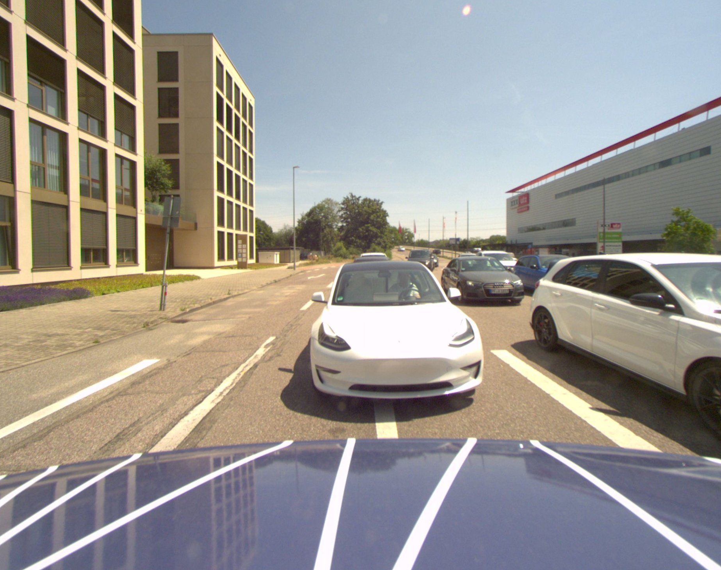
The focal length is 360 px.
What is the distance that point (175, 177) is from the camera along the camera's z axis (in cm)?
3407

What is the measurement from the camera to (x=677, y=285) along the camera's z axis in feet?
12.1

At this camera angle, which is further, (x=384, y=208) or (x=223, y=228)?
(x=384, y=208)

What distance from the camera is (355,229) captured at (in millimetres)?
76776

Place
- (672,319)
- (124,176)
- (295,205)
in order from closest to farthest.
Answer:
(672,319), (124,176), (295,205)

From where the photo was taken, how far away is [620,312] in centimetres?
398

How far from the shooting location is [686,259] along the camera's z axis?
125 feet

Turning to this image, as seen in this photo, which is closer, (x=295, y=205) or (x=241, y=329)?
(x=241, y=329)

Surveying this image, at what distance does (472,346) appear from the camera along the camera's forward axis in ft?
12.4

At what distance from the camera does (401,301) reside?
5689 mm

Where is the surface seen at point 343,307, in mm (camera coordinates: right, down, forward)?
(-328, 392, 6456)

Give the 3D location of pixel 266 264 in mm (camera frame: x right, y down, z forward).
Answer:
(-11687, -2586, 43649)

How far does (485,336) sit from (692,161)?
95.1m

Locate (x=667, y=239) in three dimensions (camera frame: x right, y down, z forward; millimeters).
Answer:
(32779, -5065, 38921)

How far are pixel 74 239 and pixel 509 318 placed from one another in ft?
65.1

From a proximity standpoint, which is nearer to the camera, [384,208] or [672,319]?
[672,319]

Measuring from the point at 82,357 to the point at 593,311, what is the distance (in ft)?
27.7

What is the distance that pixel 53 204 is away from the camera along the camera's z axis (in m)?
15.9

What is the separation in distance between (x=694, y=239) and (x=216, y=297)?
46.4 metres

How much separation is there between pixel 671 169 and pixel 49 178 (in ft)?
341

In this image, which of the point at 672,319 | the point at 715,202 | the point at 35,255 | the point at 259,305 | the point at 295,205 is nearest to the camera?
the point at 672,319

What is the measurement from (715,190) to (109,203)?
95.3 metres

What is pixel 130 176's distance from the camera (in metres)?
21.8
